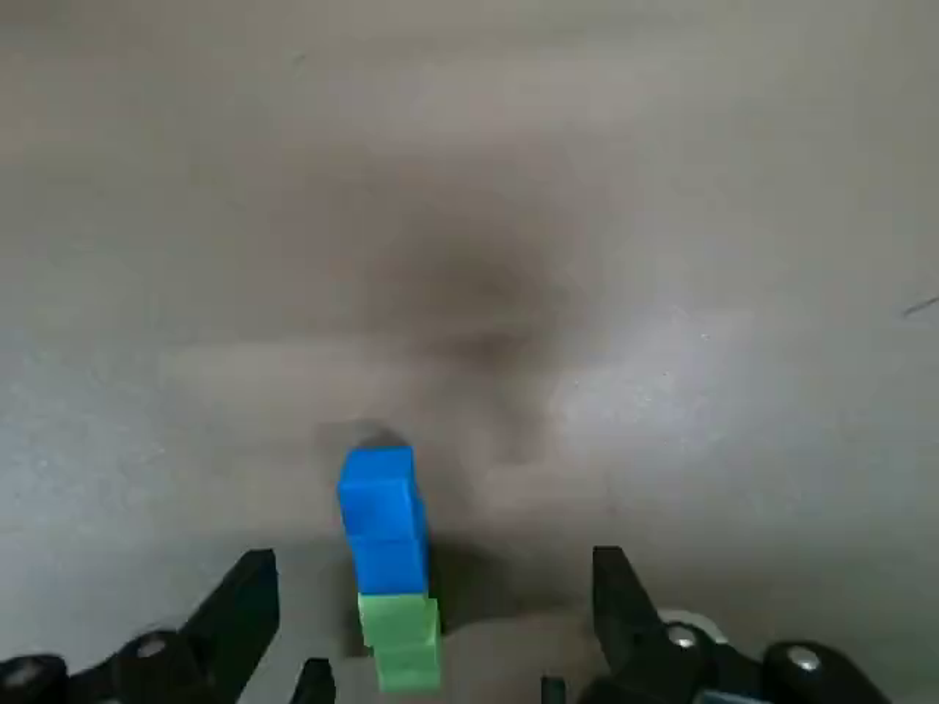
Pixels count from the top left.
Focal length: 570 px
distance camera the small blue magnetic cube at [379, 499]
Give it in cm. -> Its depth is about 14.8 centimetres.
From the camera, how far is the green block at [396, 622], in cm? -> The green block at [396, 622] sits about 16.4 centimetres away.
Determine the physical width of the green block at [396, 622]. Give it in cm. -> roughly 2.3 centimetres
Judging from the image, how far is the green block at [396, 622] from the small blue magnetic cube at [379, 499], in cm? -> Just about 4.3 centimetres.
